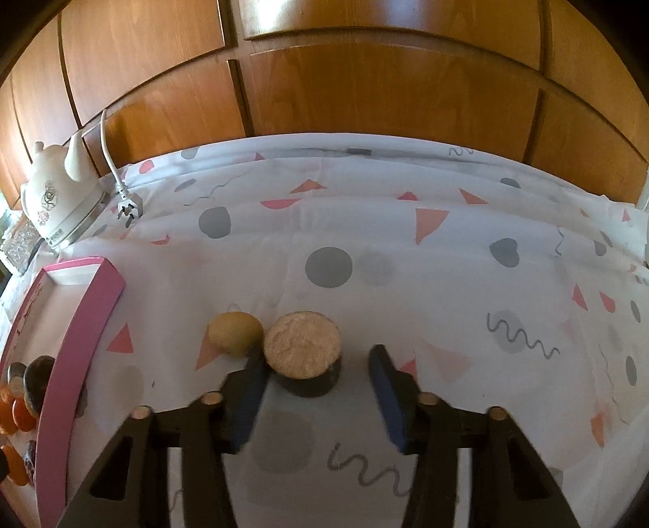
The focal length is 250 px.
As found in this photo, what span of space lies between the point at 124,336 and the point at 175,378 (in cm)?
6.0

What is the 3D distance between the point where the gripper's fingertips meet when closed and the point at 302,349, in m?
0.03

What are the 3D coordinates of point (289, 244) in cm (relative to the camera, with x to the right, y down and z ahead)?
(-2.1, -2.7, 17.4)

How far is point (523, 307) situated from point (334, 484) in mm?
159

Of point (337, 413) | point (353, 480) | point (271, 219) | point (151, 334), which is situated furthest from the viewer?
point (271, 219)

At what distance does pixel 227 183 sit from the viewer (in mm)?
241

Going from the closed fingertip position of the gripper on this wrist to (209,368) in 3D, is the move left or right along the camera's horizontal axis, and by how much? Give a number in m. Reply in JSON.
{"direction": "left", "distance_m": 0.060}

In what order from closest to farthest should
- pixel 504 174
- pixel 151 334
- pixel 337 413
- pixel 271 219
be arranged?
pixel 337 413 → pixel 151 334 → pixel 271 219 → pixel 504 174

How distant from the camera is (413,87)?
0.661 feet

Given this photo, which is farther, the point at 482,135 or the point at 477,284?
the point at 482,135

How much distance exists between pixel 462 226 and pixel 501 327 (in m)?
0.07

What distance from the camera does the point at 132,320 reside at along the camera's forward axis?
14.2 cm

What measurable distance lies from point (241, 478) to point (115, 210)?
0.37m

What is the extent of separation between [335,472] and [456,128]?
345 mm

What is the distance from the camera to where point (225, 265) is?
0.17 m

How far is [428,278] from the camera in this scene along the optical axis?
0.492 feet

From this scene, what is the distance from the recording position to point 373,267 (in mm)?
158

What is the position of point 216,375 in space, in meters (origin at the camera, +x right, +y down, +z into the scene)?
(-0.054, 0.049, 0.119)

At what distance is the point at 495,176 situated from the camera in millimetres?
219

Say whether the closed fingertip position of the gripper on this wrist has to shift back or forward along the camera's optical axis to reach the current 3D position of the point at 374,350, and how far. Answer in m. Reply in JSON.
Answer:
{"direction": "back", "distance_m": 0.020}

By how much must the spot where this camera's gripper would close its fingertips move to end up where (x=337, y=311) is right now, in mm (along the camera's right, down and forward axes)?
(9, -20, 13)

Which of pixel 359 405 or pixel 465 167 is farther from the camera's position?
pixel 465 167

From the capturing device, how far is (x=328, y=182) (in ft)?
0.72

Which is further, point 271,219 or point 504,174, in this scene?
point 504,174

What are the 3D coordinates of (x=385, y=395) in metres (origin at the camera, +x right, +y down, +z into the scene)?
(0.026, 0.044, 0.088)

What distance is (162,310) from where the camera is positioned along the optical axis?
0.479ft

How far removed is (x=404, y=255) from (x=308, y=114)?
0.718ft
